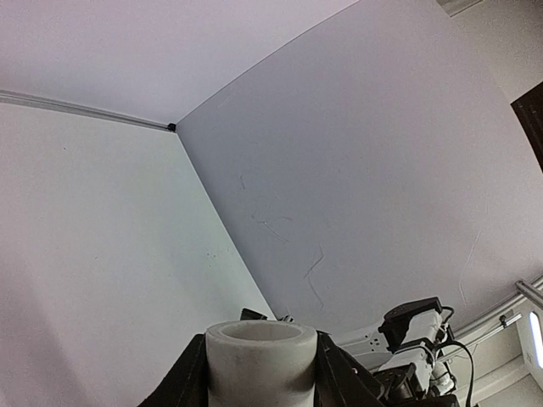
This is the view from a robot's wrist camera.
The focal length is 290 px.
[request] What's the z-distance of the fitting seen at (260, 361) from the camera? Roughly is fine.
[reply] Its depth is about 7 cm.
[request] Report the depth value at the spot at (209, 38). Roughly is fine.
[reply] Depth: 64 cm.
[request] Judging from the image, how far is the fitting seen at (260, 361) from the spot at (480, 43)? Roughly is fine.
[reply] ~161 cm
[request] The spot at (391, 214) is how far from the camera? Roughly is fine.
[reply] It's about 76 cm away.
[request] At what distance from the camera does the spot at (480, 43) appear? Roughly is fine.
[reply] Close to 99 cm.
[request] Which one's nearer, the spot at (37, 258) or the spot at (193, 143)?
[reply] The spot at (37, 258) is the nearer one.
